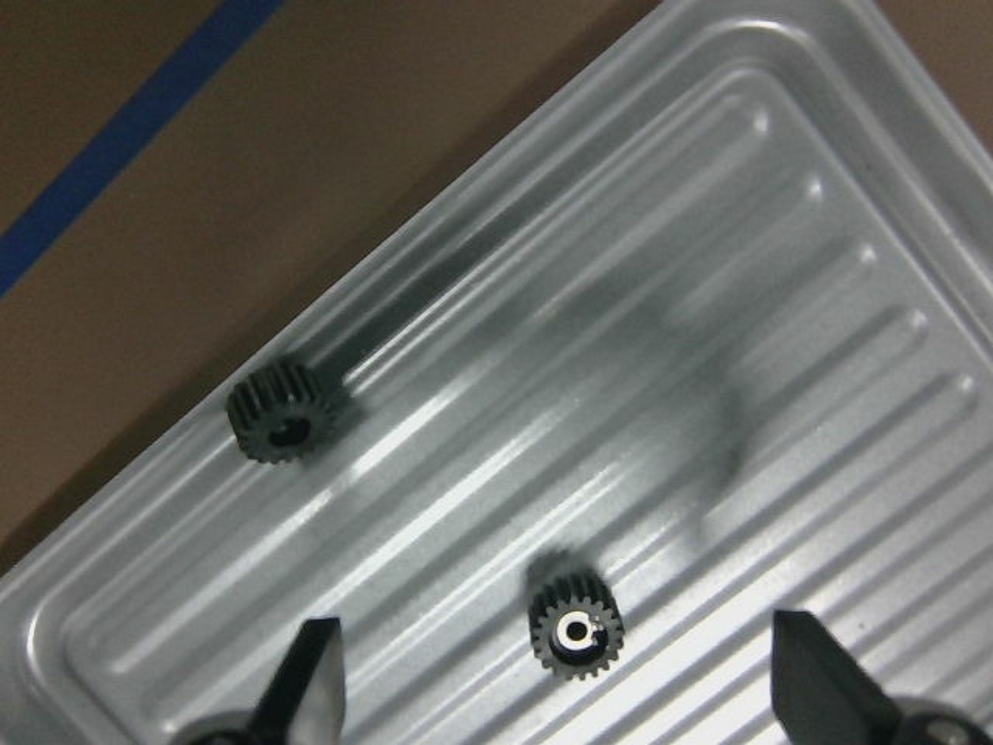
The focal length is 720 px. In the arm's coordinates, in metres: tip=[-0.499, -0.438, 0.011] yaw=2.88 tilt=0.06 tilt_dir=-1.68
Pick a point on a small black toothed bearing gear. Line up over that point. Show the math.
Small black toothed bearing gear: at (577, 627)
Going straight down, the gripper lands at: (551, 622)
Gap right in the image ≈ 0.006 m
Gap up in the image ≈ -0.004 m
Image right, in the arm's axes = (cos(yaw), sin(yaw)) = (cos(2.88), sin(2.88)) = (-0.966, 0.259)
Image up, in the arm's axes = (-sin(yaw), cos(yaw)) = (-0.259, -0.966)
Move = gap right * image right + gap up * image up = 0.006 * (-0.966, 0.259) + (-0.004) * (-0.259, -0.966) = (-0.005, 0.005) m
Goal = tip + move = (-0.499, -0.438) + (-0.005, 0.005) = (-0.504, -0.433) m
Distance to move = sqrt((-0.005)^2 + 0.005^2) = 0.007 m
Lined up to begin with (within 0.02 m)? 0.007 < 0.02, so yes
